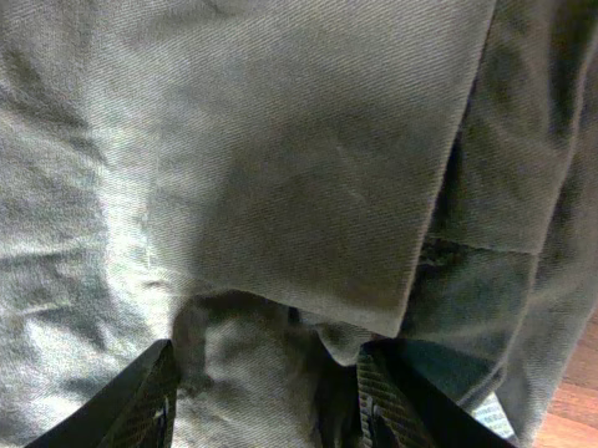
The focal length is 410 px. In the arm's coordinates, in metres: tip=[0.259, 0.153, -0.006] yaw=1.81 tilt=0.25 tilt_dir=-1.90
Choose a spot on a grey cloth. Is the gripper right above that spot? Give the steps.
Grey cloth: pixel (360, 161)
Going straight down, the gripper lands at: (263, 370)
Error right in the image ≈ 0.019 m
Error up in the image ≈ 0.050 m
Image right, in the arm's axes = (cos(yaw), sin(yaw)) = (cos(1.81), sin(1.81)) = (-0.237, 0.972)
Image up, in the arm's axes = (-sin(yaw), cos(yaw)) = (-0.972, -0.237)
Move = error right × image right + error up × image up = 0.019 × (-0.237, 0.972) + 0.050 × (-0.972, -0.237) = (-0.053, 0.007) m
Goal = tip + move = (0.259, 0.153) + (-0.053, 0.007) = (0.206, 0.160) m
Distance to move = √((-0.053)² + 0.007²) = 0.053 m
Lined up (within 0.02 m)? 0.053 ≥ 0.02, so no
